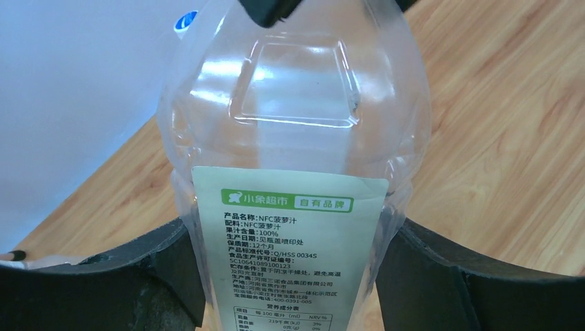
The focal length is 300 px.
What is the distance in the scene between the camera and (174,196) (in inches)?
18.43

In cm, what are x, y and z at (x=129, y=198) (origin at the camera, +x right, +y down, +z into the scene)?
(-28.7, 5.1, 50.5)

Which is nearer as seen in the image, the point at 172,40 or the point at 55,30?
the point at 55,30

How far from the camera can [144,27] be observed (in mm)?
531

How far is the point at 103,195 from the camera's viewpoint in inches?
21.12

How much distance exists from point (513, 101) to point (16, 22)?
0.675 m

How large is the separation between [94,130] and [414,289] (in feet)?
2.115

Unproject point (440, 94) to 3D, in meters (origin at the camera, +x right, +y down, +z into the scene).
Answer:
(0.183, -0.095, 0.380)

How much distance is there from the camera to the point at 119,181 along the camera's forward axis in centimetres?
53.7

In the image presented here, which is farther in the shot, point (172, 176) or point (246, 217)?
point (172, 176)

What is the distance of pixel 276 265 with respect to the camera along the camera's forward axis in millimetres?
94

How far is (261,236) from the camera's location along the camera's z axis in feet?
0.289

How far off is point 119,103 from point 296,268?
1.987 ft

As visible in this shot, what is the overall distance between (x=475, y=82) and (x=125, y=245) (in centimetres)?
41.4

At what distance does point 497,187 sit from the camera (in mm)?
304

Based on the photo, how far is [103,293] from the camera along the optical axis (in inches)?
2.18

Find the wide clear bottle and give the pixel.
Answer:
(296, 130)

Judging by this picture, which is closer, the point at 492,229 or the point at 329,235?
the point at 329,235
